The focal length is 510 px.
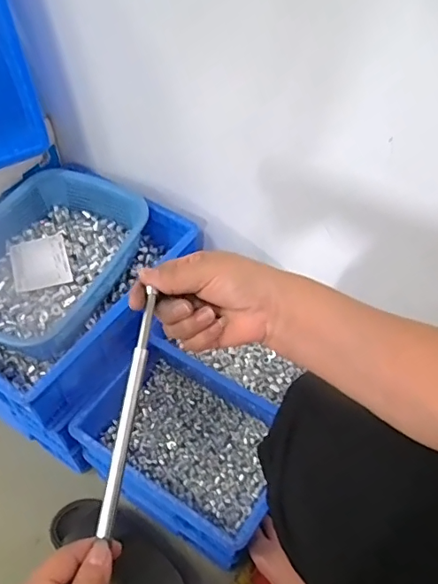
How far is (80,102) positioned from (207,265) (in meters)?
0.575

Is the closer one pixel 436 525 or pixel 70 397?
pixel 436 525

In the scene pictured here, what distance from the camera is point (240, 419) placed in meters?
0.834

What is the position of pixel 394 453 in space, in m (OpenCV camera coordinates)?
(0.151, 0.140, 0.442)

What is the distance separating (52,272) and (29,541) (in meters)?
0.461

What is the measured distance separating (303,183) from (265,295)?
1.301ft

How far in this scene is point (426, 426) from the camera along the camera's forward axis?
1.269 feet

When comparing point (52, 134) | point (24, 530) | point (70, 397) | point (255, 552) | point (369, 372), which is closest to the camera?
point (369, 372)

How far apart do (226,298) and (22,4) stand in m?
0.637

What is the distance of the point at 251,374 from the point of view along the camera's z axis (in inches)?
31.72

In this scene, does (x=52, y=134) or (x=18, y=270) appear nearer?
(x=18, y=270)

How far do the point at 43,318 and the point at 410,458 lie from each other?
0.547 metres

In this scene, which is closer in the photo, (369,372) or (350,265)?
(369,372)

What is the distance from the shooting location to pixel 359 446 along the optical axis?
17.70 inches

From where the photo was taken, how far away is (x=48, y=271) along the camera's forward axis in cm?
79.0

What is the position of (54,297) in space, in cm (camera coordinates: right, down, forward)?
(-25.8, 0.9, 77.8)

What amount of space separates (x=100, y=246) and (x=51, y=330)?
0.625 feet

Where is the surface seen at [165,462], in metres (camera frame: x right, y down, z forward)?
(-0.086, 0.273, 0.789)

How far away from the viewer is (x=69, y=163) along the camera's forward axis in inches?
36.82

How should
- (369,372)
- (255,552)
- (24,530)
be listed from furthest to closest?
(24,530) → (255,552) → (369,372)

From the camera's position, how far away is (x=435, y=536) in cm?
42.0

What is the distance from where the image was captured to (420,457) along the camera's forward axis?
1.431ft

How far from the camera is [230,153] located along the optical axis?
786 mm
